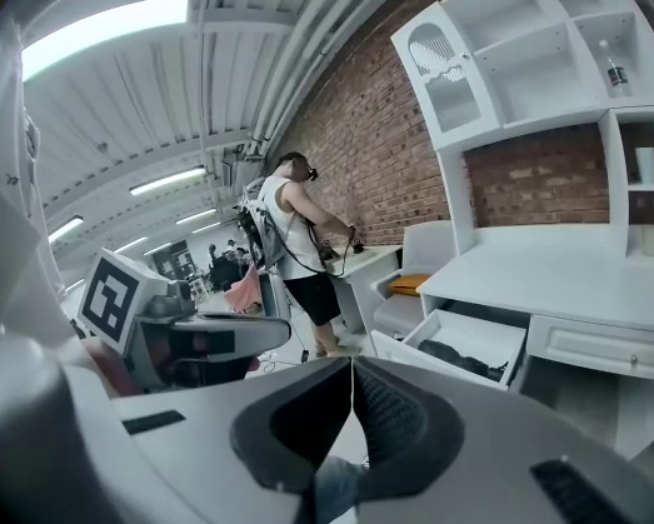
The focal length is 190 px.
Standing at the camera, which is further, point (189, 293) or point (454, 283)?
point (454, 283)

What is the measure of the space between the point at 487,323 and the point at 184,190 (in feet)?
18.631

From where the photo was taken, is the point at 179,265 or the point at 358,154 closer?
the point at 358,154

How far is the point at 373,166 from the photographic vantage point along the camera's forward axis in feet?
4.654

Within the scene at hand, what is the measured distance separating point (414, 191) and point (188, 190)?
16.650 feet

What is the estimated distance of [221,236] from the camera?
4.895 meters

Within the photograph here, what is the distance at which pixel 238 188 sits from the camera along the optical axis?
449.3 cm

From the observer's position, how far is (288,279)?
1193 millimetres

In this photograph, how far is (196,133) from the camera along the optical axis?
7.284ft

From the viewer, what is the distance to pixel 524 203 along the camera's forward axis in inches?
24.48

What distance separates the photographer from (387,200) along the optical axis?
1.434 meters

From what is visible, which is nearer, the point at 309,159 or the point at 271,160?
the point at 309,159

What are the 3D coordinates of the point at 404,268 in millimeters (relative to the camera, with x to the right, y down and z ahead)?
(573, 45, 1327)

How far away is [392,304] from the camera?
1204 mm

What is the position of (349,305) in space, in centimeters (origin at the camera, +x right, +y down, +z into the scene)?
(18.2, 36.2, 152.8)

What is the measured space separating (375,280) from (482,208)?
2.705ft

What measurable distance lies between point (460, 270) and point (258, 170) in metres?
4.252

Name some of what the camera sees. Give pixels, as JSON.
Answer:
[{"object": "white desk", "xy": [573, 279]}]
